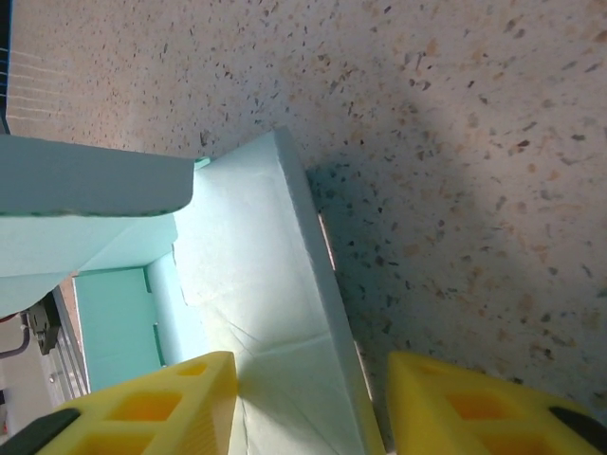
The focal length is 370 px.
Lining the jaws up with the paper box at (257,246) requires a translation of 1 inch to the left and 1 inch up.
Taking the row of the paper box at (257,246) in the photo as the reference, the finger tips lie below it.
